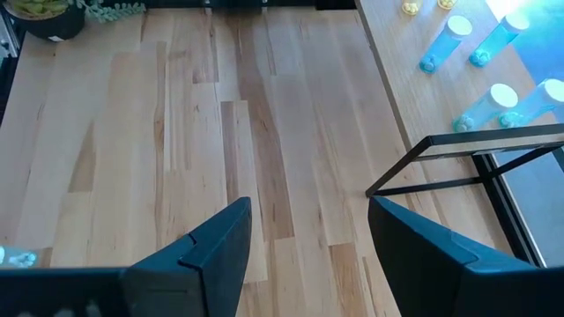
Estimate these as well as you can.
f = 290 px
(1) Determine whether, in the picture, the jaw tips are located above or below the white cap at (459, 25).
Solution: below
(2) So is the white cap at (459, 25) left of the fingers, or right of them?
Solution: right
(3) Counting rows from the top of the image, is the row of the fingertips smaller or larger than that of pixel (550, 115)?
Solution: larger
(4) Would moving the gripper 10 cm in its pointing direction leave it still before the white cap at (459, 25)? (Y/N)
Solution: Y
